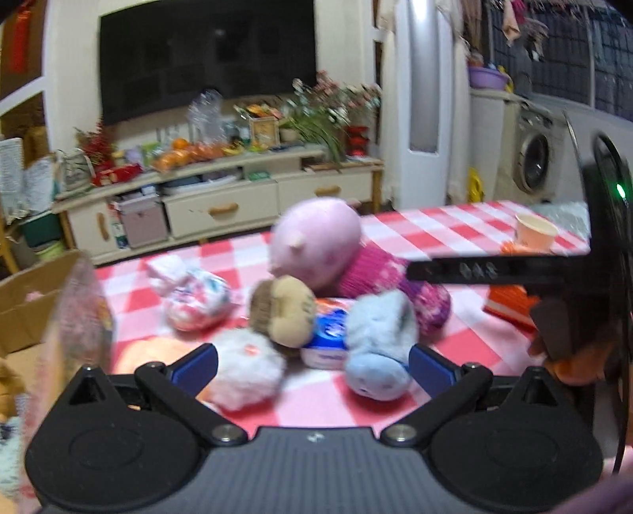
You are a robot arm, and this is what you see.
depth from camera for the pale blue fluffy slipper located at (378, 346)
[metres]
0.192 m

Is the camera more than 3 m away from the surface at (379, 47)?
No

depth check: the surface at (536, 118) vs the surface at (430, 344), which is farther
The surface at (536, 118)

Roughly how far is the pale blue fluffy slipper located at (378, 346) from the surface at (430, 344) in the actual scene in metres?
0.092 m

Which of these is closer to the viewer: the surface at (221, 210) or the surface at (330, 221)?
The surface at (330, 221)

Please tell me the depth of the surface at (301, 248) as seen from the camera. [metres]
0.255 m

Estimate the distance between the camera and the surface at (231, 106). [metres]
1.252 m

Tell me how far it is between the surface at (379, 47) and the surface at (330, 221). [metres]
1.649 m

